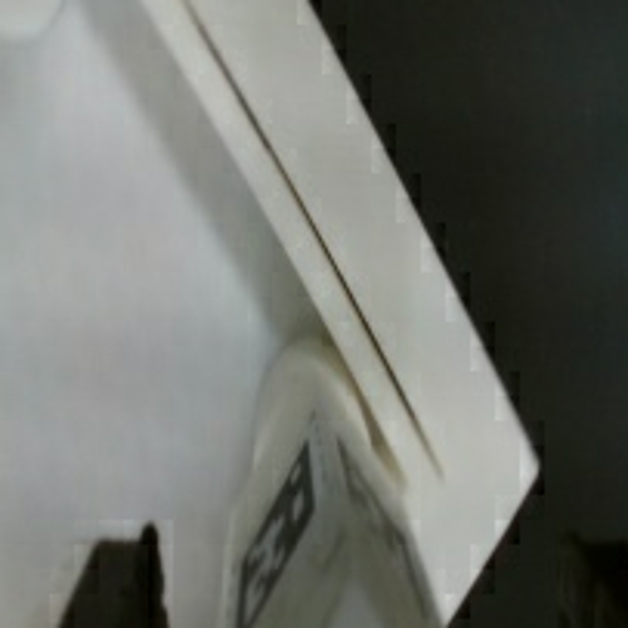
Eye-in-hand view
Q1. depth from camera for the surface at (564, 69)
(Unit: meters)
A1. About 0.15 meters from the camera.

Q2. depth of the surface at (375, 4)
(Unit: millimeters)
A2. The surface at (375, 4) sits about 147 millimeters away.

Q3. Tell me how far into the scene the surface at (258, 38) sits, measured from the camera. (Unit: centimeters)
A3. I'd say 12 centimeters.

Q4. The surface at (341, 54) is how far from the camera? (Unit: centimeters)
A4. Around 15 centimeters.

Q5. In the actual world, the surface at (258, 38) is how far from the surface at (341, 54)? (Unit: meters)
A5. approx 0.04 meters

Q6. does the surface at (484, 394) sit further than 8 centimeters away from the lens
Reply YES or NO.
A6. YES

